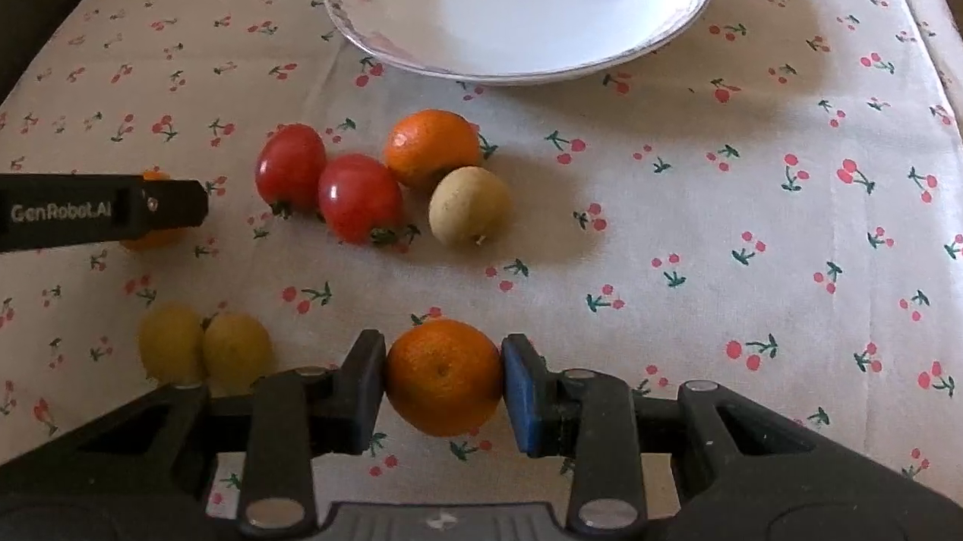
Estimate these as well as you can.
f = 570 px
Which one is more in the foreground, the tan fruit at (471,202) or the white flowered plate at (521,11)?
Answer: the tan fruit
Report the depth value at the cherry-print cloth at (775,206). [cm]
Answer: about 19.0cm
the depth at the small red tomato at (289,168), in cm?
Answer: about 21.2cm
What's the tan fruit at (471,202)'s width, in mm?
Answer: about 28mm
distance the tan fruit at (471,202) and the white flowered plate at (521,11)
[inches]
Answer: about 4.7in
